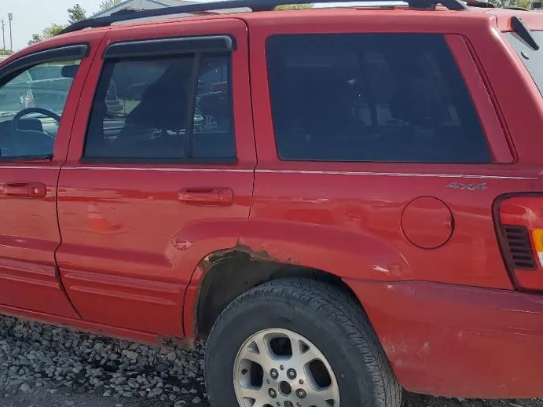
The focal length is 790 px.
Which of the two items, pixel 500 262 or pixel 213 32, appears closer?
pixel 500 262

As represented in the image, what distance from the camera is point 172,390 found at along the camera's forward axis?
4385mm

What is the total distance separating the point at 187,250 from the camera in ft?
11.7

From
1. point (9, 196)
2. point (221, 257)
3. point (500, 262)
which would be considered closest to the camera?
point (500, 262)

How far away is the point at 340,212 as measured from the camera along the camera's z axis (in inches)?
124

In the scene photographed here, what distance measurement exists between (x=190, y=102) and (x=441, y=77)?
1182 mm

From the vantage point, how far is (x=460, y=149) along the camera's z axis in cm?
301

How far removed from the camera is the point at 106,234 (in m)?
3.83

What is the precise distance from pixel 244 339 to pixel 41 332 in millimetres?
2343

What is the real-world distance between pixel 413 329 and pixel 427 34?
117 centimetres

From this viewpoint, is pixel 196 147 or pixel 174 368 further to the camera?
pixel 174 368

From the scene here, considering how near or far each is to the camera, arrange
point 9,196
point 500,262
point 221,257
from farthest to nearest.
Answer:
1. point 9,196
2. point 221,257
3. point 500,262

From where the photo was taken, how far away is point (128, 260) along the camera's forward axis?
3.78 metres

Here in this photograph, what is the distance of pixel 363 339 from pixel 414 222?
0.53 m

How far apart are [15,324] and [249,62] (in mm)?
2918

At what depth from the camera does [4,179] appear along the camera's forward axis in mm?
4178

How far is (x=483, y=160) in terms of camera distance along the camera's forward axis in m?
2.96

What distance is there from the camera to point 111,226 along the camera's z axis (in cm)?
379

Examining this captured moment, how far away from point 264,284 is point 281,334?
24 centimetres

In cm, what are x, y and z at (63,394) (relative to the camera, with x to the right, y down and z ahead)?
(-117, 107, 436)

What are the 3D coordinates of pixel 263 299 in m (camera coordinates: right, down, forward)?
(-0.03, 0.41, 3.35)

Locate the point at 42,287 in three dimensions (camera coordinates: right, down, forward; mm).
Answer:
(-1218, 450, 4177)
